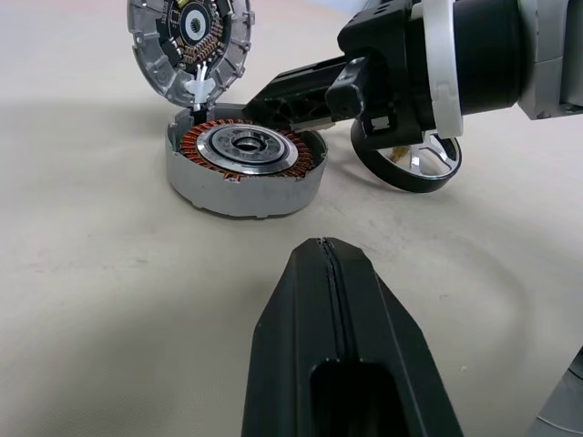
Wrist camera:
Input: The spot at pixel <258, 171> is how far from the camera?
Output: 19.1 centimetres
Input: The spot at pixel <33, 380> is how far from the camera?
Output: 11.3 centimetres
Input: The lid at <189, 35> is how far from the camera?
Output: 20.7 centimetres
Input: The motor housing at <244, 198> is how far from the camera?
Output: 18.1 centimetres
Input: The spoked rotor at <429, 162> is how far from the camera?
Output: 25.4 centimetres
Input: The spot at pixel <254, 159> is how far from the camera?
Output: 19.9 centimetres
